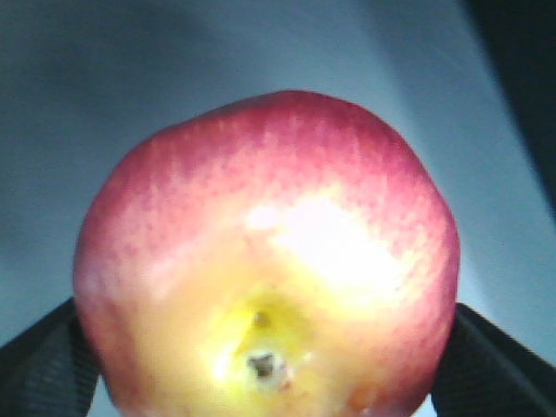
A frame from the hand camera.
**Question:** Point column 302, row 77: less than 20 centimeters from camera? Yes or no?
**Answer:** No.

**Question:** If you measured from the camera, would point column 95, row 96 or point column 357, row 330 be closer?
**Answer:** Point column 357, row 330.

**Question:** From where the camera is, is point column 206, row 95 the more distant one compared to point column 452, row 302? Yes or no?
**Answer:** Yes.

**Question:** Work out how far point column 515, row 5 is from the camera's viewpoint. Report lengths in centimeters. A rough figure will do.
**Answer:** Around 23 centimeters.

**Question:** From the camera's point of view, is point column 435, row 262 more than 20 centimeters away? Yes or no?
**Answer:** No.

